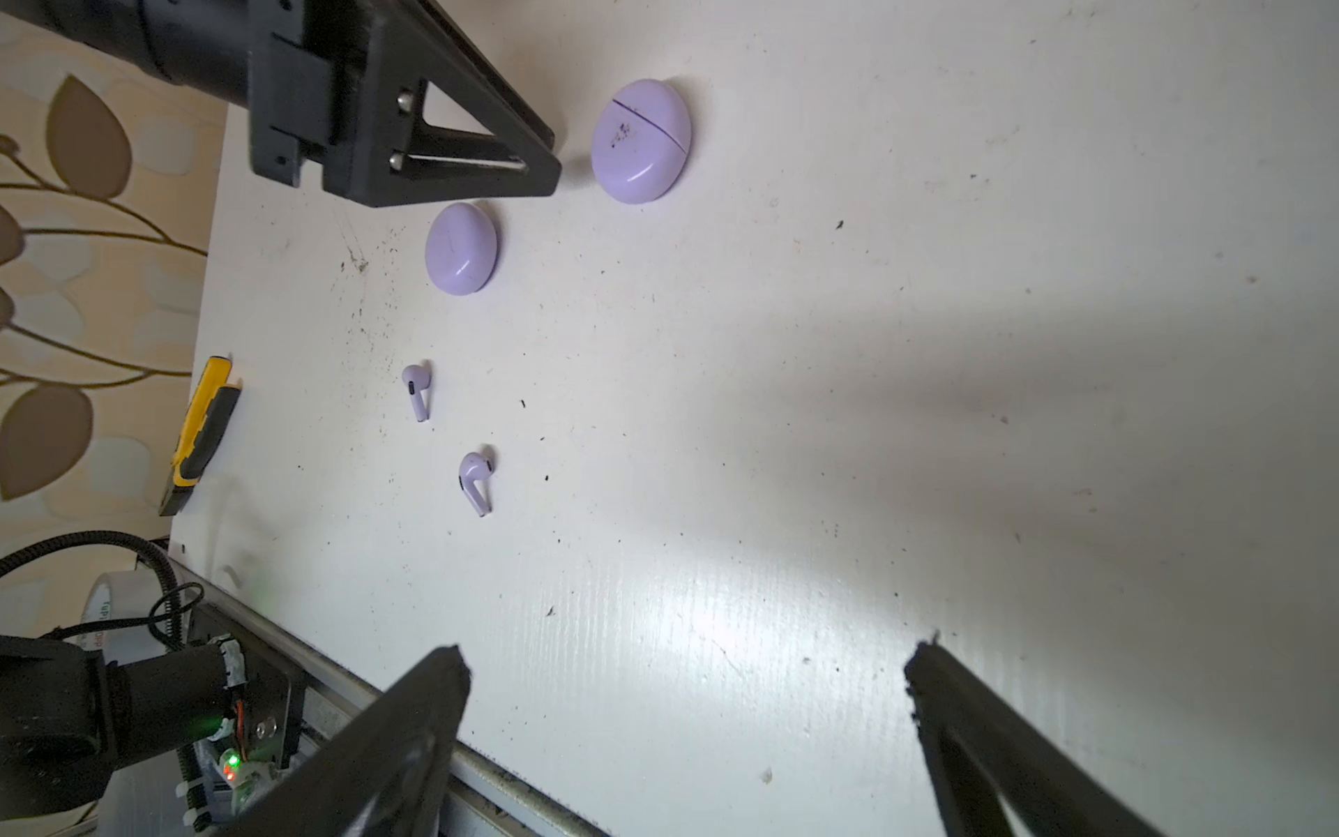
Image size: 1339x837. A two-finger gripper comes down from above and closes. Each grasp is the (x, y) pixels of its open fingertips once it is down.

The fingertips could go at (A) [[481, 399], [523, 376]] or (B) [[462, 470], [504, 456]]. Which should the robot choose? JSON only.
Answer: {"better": "B", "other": "misses"}

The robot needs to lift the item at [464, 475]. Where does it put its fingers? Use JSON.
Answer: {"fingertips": [[451, 502], [513, 435]]}

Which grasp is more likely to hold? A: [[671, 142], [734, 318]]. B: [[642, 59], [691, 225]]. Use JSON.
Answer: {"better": "B", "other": "finger_hits_object"}

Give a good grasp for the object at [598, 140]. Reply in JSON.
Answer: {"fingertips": [[601, 218], [699, 80]]}

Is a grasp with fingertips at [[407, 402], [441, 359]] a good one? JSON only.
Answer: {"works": true}

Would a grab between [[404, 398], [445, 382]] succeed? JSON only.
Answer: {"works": true}

